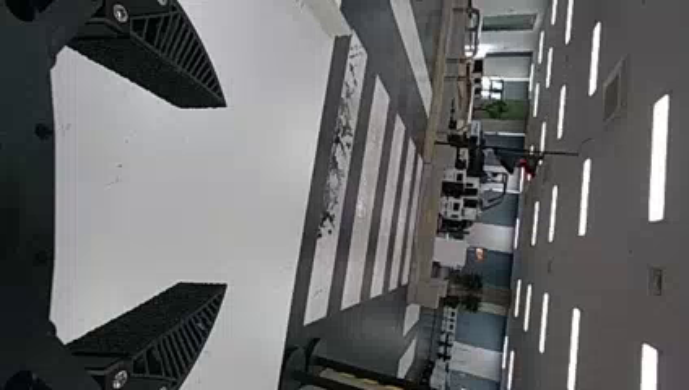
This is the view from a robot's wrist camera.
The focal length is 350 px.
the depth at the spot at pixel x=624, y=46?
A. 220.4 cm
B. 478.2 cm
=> B
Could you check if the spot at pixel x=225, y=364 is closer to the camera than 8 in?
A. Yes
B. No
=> B
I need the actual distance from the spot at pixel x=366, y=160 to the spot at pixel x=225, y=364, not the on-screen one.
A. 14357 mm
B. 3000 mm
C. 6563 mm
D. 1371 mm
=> B
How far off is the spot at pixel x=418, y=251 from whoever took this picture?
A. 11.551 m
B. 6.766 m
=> B
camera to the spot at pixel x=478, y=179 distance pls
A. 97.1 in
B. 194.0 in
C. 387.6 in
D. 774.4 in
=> C
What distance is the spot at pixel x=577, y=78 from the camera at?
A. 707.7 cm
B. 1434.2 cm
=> A
